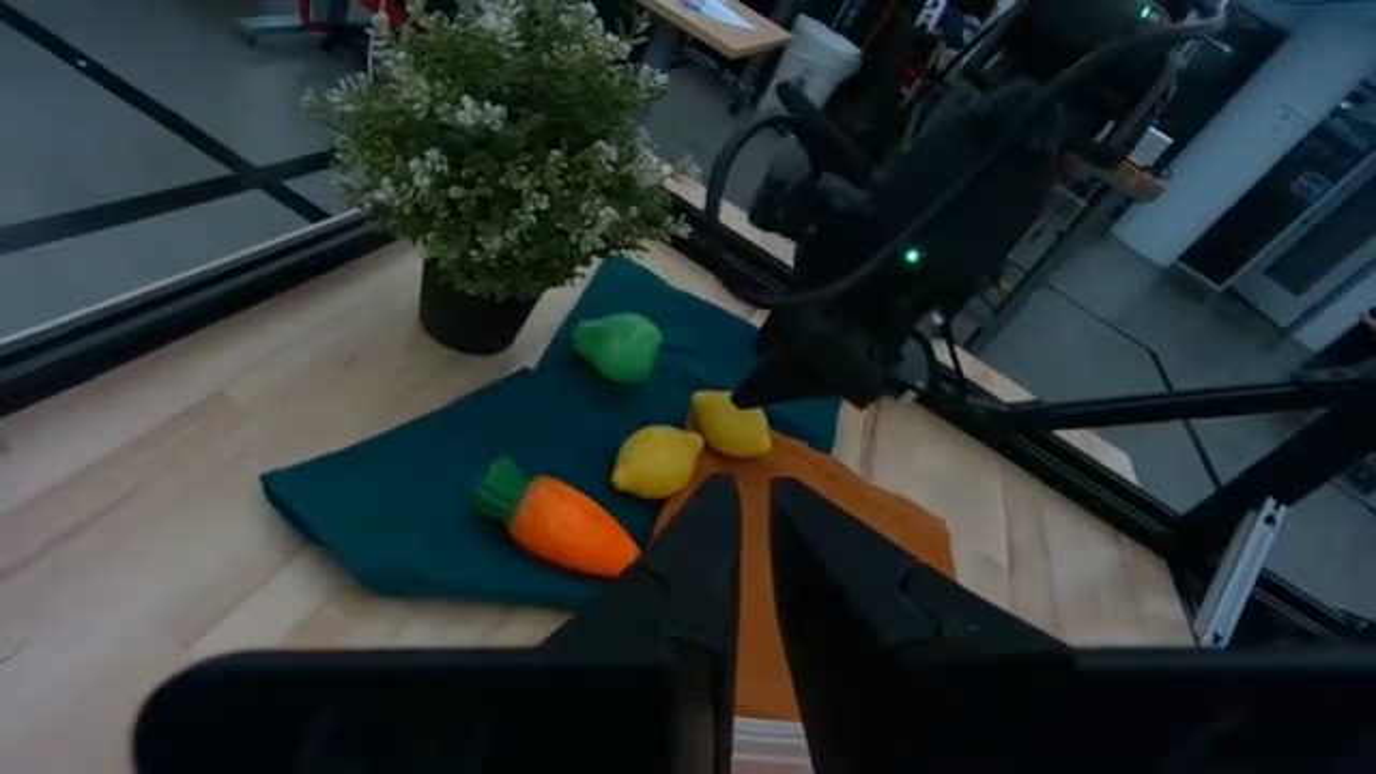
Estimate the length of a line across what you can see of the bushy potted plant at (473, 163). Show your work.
Physical size ≈ 15.2 cm
Edges: (380, 219), (638, 65)
Size in the image = sqrt((638 - 380)^2 + (219 - 65)^2) = 300 px
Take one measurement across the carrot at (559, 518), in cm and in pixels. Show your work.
Physical size ≈ 3.6 cm
Edges: (540, 555), (575, 491)
Size in the image = sqrt((575 - 540)^2 + (555 - 491)^2) = 73 px
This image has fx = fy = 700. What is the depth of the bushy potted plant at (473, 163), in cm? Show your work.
Distance = focal length * physical size / size in the image = 700 * 15.2 / 300 = 35.5 cm
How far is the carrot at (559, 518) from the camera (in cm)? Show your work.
Distance = focal length * physical size / size in the image = 700 * 3.6 / 73 = 34.5 cm
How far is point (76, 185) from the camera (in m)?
1.638
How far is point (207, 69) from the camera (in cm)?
227.2
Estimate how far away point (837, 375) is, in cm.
34.8
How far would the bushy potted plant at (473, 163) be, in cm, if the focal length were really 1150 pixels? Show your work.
Distance = focal length * physical size / size in the image = 1150 * 15.2 / 300 = 58.3 cm
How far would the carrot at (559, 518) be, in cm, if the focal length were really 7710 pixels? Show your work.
Distance = focal length * physical size / size in the image = 7710 * 3.6 / 73 = 380.2 cm
